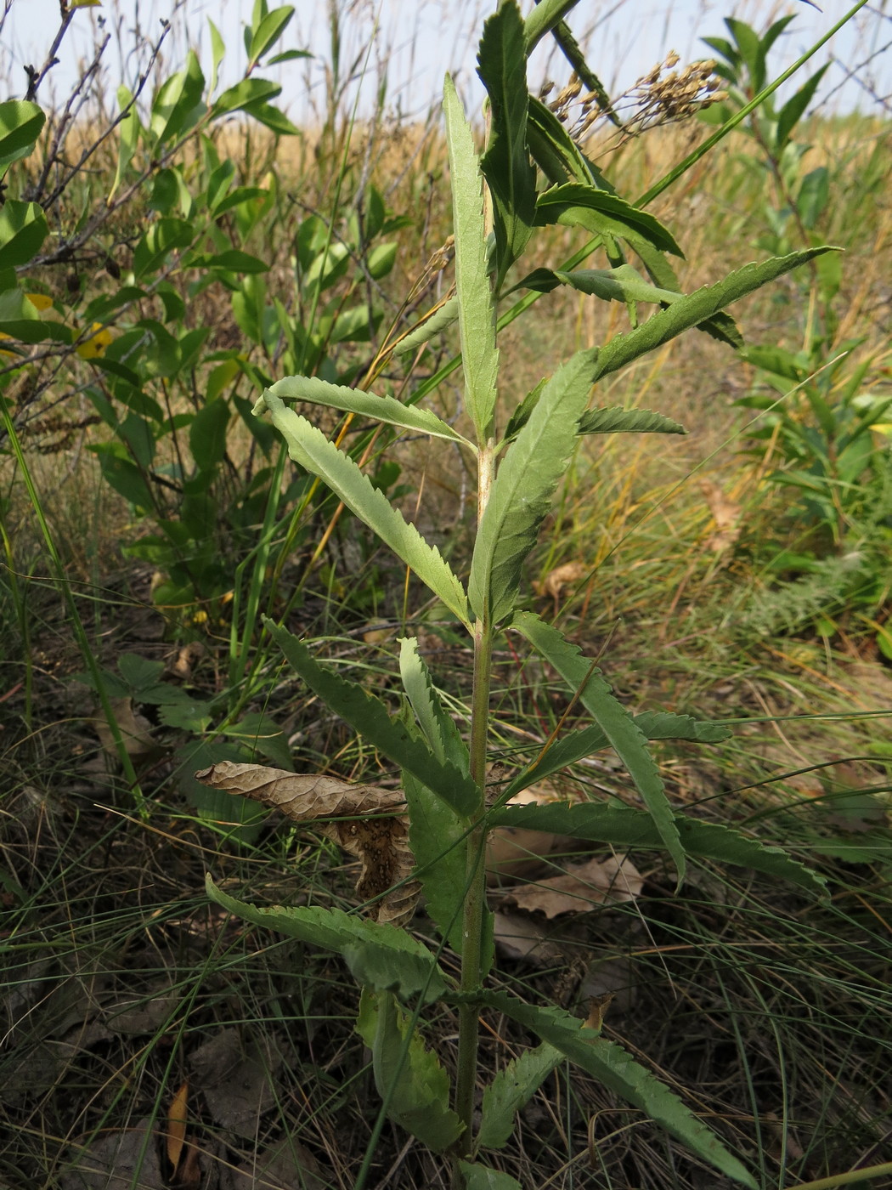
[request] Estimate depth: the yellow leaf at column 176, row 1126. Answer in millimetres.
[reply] Estimated at 325 millimetres.
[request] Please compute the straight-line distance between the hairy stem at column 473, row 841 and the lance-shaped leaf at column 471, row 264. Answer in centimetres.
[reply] Just about 13.6 centimetres.
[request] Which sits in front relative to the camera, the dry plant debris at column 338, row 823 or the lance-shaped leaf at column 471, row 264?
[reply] The lance-shaped leaf is closer to the camera.
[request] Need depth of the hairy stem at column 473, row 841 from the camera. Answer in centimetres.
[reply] It's about 27.1 centimetres away.
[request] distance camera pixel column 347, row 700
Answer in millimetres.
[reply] About 239 millimetres.
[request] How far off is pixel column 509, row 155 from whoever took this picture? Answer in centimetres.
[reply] It's roughly 24.4 centimetres from the lens.
